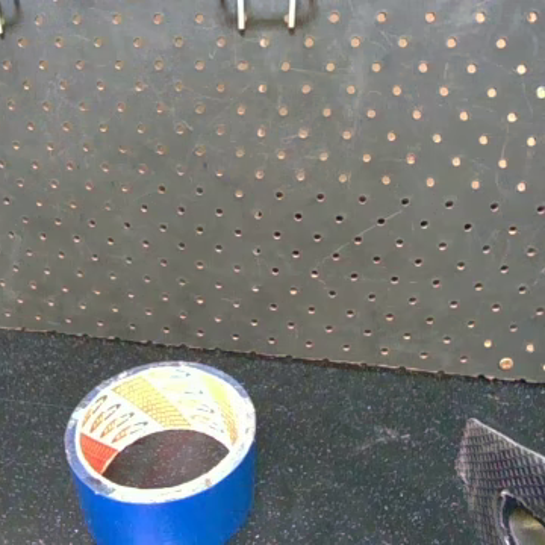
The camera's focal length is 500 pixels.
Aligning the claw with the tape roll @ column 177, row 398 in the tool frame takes 0.03 meters left and 0.12 meters down.
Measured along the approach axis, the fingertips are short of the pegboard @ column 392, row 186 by 0.21 meters.
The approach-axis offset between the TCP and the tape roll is 0.14 meters.
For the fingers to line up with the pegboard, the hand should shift 0.09 meters right.
